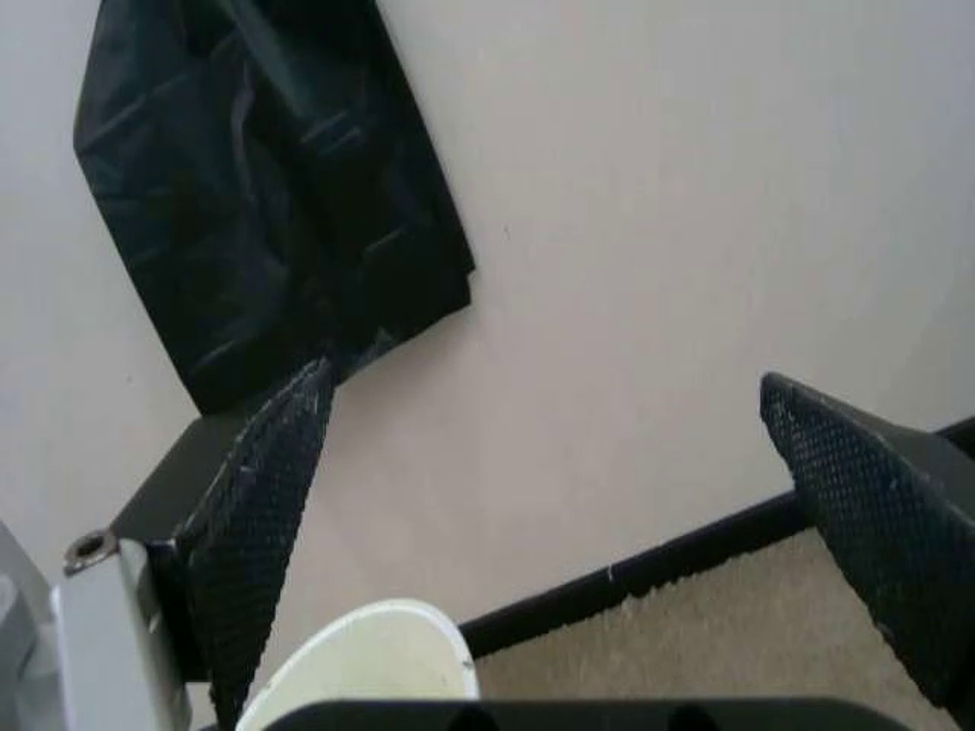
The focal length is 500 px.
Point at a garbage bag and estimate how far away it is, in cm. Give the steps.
Position in the image: (255, 151)
Endpoints: (111, 234), (418, 111)
Apparent span = √((418 − 111)² + (234 − 111)²) = 331 px
True span ≈ 30.8 cm
Distance from the camera = focal length × true span / apparent span = 500 × 30.8 / 331 = 46.5 cm
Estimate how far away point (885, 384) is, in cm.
60.1
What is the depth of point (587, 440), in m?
0.635
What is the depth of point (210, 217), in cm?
48.8
